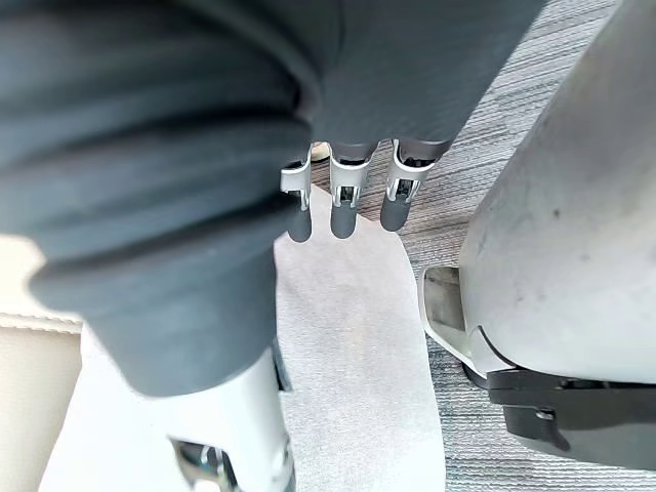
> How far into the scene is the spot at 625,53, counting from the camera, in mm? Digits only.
88
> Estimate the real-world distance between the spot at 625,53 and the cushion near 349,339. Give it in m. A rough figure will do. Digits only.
0.22
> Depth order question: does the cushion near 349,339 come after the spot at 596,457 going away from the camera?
Yes.
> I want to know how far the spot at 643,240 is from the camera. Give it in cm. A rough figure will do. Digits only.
9
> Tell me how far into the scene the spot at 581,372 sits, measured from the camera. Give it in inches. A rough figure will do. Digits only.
5
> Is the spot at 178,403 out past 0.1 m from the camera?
No.
